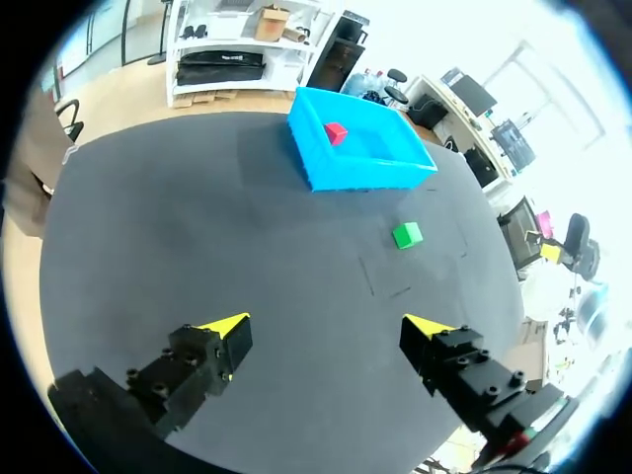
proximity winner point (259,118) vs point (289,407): Point (289,407)
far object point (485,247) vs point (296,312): Point (485,247)
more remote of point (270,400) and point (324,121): Point (324,121)
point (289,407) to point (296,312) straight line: 0.107m
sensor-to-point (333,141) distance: 0.308m
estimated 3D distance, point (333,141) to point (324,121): 0.063m
